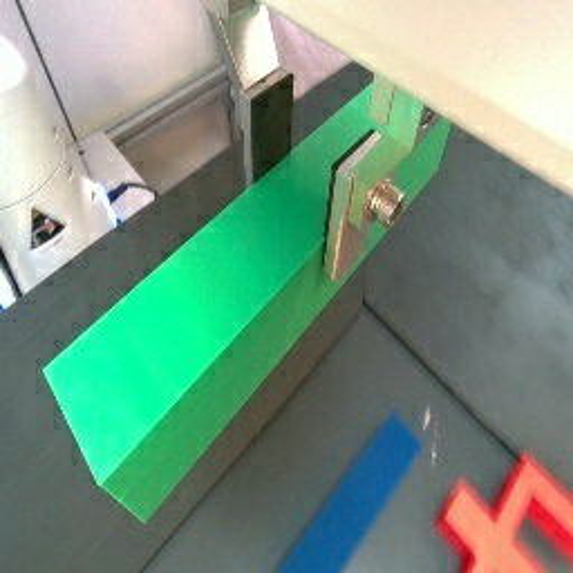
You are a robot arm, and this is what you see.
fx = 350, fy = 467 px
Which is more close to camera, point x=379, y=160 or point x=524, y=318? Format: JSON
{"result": "point x=379, y=160"}
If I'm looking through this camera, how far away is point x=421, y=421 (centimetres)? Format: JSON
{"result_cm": 38.3}
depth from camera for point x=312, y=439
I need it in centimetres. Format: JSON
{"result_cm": 37.7}
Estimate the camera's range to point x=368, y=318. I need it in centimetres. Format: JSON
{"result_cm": 44.6}
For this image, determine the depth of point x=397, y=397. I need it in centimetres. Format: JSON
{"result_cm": 39.7}
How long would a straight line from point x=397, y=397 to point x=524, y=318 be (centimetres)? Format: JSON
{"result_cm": 14.2}
